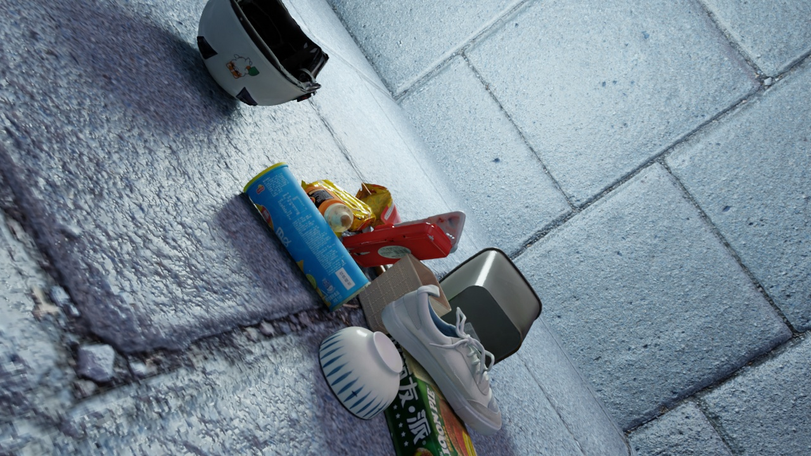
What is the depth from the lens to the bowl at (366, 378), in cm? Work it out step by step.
Edges: (361, 327), (362, 419)
True span across the view: about 11.5 cm
Span in the image = sqrt((362 - 361)^2 + (419 - 327)^2) = 92 px
Focal length: about 580 px
Distance from the camera = focal length * true span / span in the image = 580 * 11.5 / 92 = 72.5 cm
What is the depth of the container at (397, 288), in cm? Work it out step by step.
Edges: (364, 313), (437, 279)
True span across the view: about 12.8 cm
Span in the image = sqrt((437 - 364)^2 + (313 - 279)^2) = 81 px
Distance from the camera = focal length * true span / span in the image = 580 * 12.8 / 81 = 91.7 cm
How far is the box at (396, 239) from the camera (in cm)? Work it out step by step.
Edges: (343, 245), (464, 222)
True span across the view: about 20.7 cm
Span in the image = sqrt((464 - 343)^2 + (245 - 222)^2) = 123 px
Distance from the camera = focal length * true span / span in the image = 580 * 20.7 / 123 = 97.6 cm
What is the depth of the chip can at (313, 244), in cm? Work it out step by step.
Edges: (261, 172), (352, 298)
True span across the view: about 21.7 cm
Span in the image = sqrt((352 - 261)^2 + (298 - 172)^2) = 155 px
Distance from the camera = focal length * true span / span in the image = 580 * 21.7 / 155 = 81.2 cm
